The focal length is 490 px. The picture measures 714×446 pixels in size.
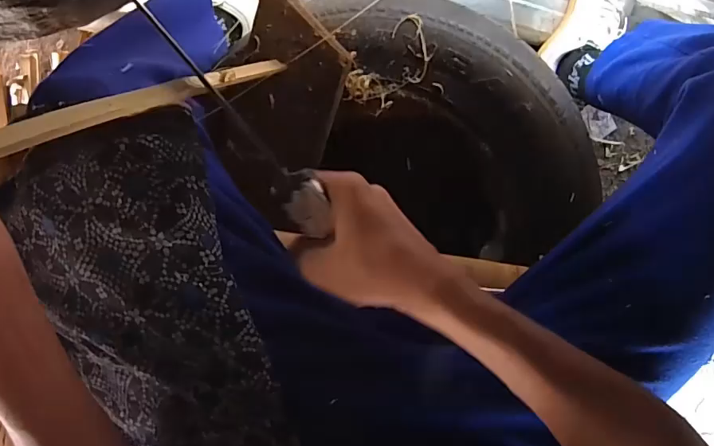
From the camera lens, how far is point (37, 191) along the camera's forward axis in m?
0.303

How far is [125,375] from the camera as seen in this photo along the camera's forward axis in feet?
1.052

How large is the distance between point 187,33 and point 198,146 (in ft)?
0.842

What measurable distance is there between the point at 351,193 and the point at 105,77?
25.8cm

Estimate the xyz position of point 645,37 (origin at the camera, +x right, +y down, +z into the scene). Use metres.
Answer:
(0.390, -0.224, 0.527)

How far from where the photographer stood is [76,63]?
390 millimetres

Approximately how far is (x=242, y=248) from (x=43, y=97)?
21.5 centimetres

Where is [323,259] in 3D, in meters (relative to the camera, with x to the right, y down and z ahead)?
(-0.021, 0.023, 0.312)

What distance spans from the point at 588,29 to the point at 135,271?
2.242 ft

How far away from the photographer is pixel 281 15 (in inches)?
18.71

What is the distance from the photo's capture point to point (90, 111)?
24.1 centimetres

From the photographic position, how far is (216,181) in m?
0.404

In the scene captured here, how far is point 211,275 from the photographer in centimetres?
30.3

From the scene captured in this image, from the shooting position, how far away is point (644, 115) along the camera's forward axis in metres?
0.460

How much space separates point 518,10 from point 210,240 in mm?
656

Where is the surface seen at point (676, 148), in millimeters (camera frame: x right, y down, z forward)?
(262, -51, 332)

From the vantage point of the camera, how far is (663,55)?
441 mm
